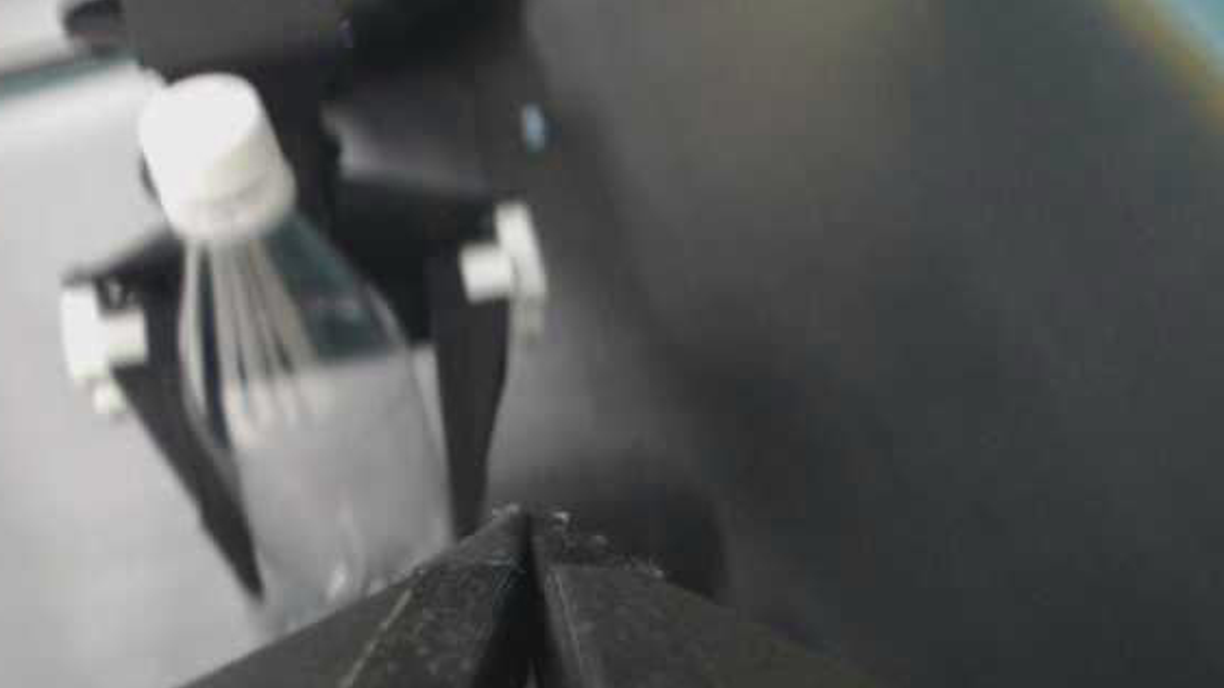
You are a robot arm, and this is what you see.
[request] Would the cap go between two walls 6 cm apart? Answer in JSON.
[reply] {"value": true}
[request] the depth at the cap? In cm, please. Answer in JSON.
[reply] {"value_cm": 34.1}
